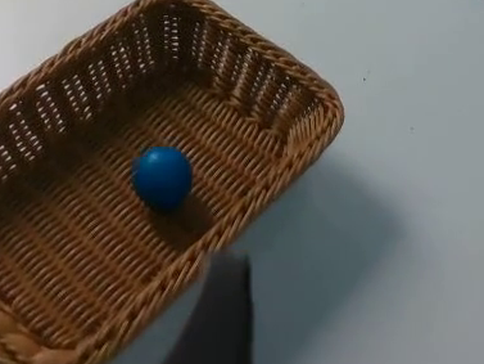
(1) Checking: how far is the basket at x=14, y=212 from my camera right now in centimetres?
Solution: 56.3 centimeters
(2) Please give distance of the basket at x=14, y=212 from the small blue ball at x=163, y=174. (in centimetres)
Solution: 11.4 centimeters
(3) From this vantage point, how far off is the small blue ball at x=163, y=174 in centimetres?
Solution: 54.1 centimeters
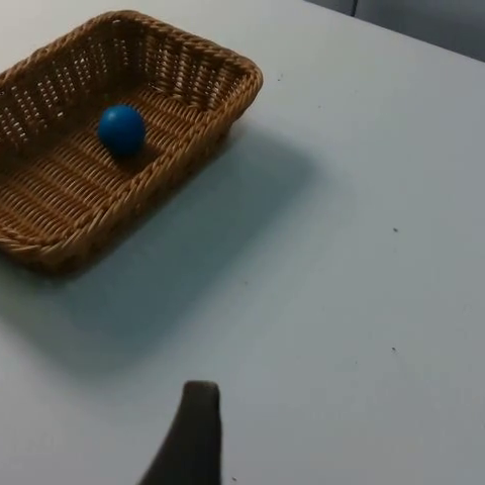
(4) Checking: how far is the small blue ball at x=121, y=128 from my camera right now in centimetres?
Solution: 54.2 centimeters
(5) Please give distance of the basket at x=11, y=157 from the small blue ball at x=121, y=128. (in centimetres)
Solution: 10.9 centimeters
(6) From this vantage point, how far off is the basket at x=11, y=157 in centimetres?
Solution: 56.9 centimeters
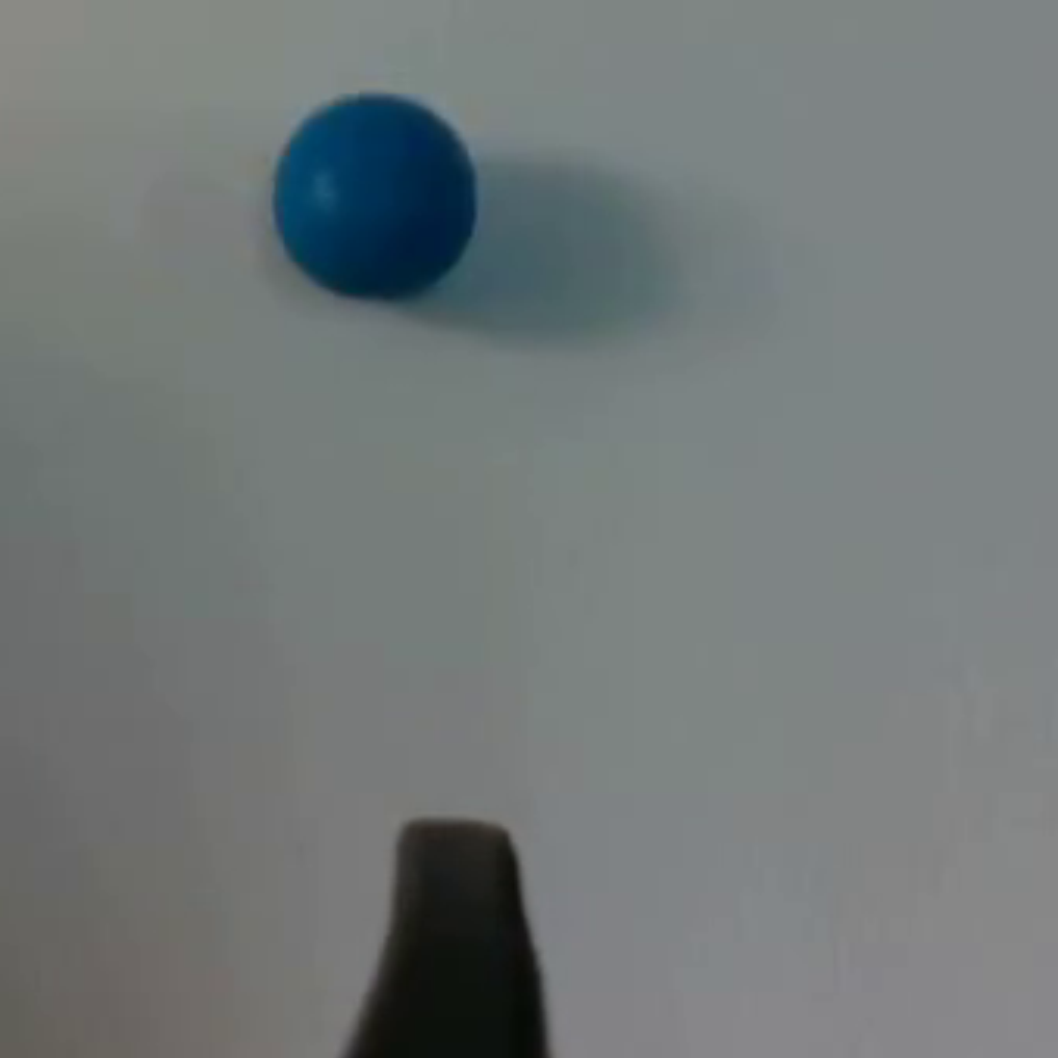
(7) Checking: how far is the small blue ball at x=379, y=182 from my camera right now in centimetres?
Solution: 37.5 centimeters
